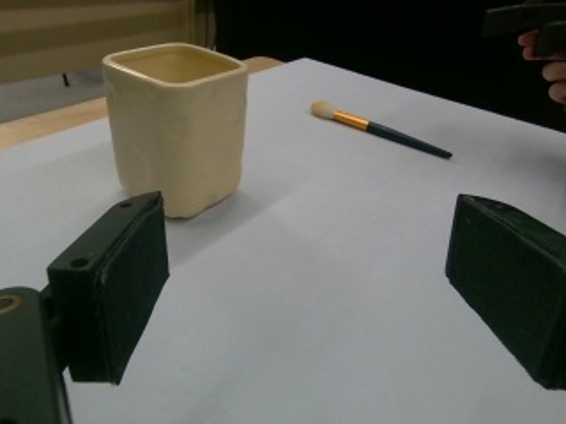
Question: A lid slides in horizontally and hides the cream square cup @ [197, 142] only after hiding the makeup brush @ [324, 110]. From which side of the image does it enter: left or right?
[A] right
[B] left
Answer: [A]

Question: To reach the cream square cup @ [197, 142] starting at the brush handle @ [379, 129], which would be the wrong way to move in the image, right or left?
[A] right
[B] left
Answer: [A]

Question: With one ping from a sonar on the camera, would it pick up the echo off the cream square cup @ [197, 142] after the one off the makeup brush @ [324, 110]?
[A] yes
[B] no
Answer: [B]

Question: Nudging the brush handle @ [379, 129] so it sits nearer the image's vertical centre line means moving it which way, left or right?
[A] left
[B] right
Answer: [A]

